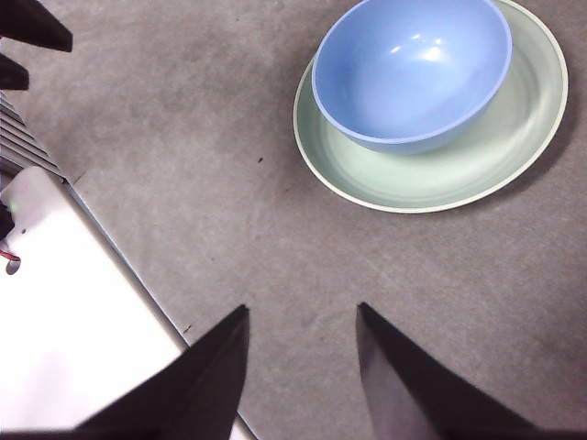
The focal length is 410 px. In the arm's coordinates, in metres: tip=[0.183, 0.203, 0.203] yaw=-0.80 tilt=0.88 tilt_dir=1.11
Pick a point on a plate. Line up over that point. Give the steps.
Plate: pixel (447, 178)
Going straight down, the gripper lands at: (400, 372)
Offset right in the image ≈ 0.048 m
Offset up in the image ≈ 0.130 m
Image right, in the arm's axes = (cos(yaw), sin(yaw)) = (cos(-0.80), sin(-0.80)) = (0.697, -0.717)
Image up, in the arm's axes = (-sin(yaw), cos(yaw)) = (0.717, 0.697)
Move = offset right * image right + offset up * image up = 0.048 * (0.697, -0.717) + 0.130 * (0.717, 0.697) = (0.127, 0.056) m
Target = tip + move = (0.183, 0.203) + (0.127, 0.056) = (0.310, 0.259) m
Distance to move = sqrt(0.127^2 + 0.056^2) = 0.139 m
Already lined up (within 0.02 m)? 0.139 >= 0.02, so no
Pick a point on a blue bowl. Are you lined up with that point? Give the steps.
Blue bowl: pixel (406, 72)
Going straight down, the gripper lands at: (400, 372)
Offset right in the image ≈ 0.031 m
Offset up in the image ≈ 0.234 m
Image right, in the arm's axes = (cos(yaw), sin(yaw)) = (cos(-0.80), sin(-0.80)) = (0.697, -0.717)
Image up, in the arm's axes = (-sin(yaw), cos(yaw)) = (0.717, 0.697)
Move = offset right * image right + offset up * image up = 0.031 * (0.697, -0.717) + 0.234 * (0.717, 0.697) = (0.189, 0.141) m
Target = tip + move = (0.183, 0.203) + (0.189, 0.141) = (0.372, 0.344) m
Distance to move = sqrt(0.189^2 + 0.141^2) = 0.236 m
Lined up (within 0.02 m)? 0.236 >= 0.02, so no
